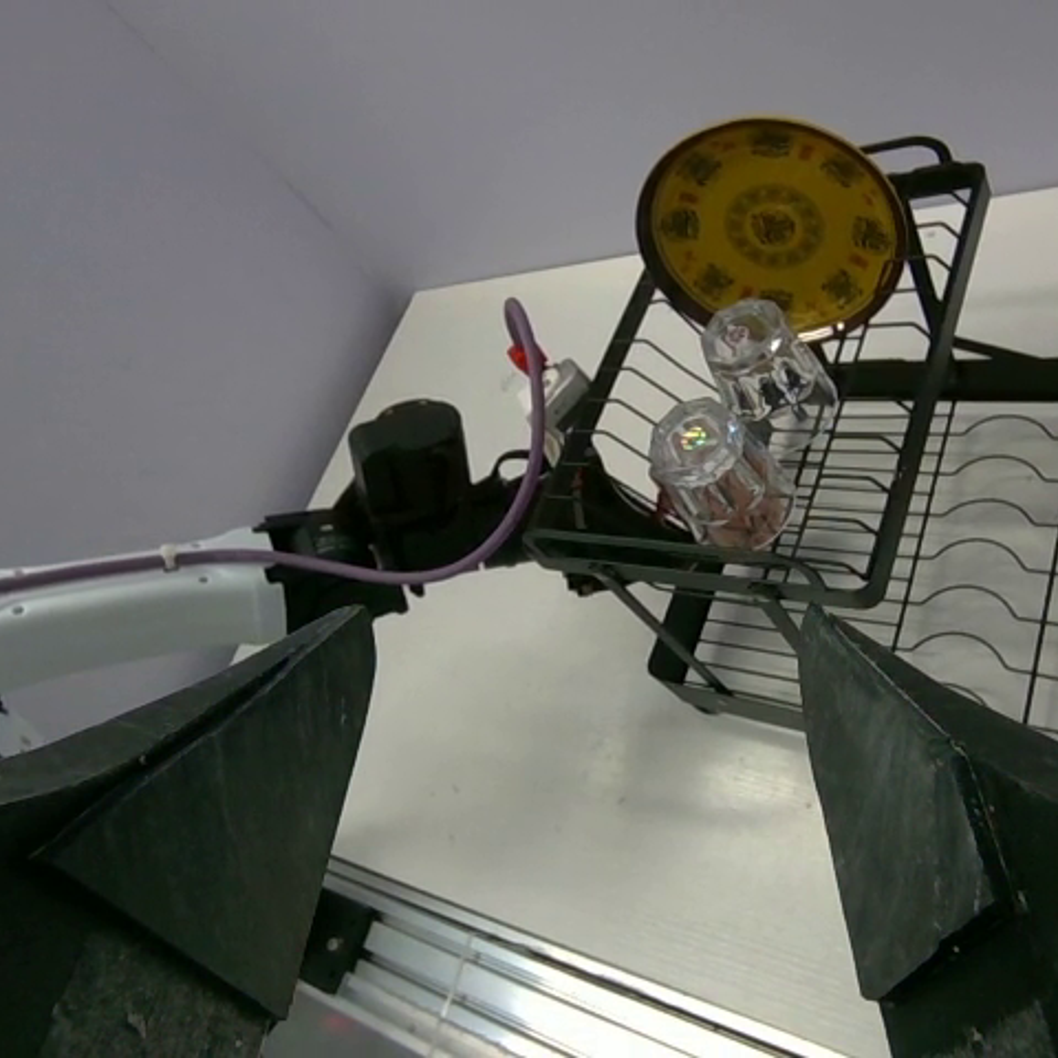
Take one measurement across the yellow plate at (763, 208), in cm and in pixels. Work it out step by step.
Physical size ≈ 14.7 cm
Edge pixels: (640, 205), (904, 243)
Size in pixels = √((904 - 640)² + (243 - 205)²) = 267 px
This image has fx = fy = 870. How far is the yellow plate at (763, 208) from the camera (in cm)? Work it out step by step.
Depth = focal length × physical size / size in pixels = 870 × 14.7 / 267 = 47.9 cm
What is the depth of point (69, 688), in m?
0.881
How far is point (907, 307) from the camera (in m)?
0.760
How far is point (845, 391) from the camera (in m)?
0.690
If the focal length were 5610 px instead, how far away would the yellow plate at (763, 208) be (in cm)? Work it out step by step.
Depth = focal length × physical size / size in pixels = 5610 × 14.7 / 267 = 308.9 cm
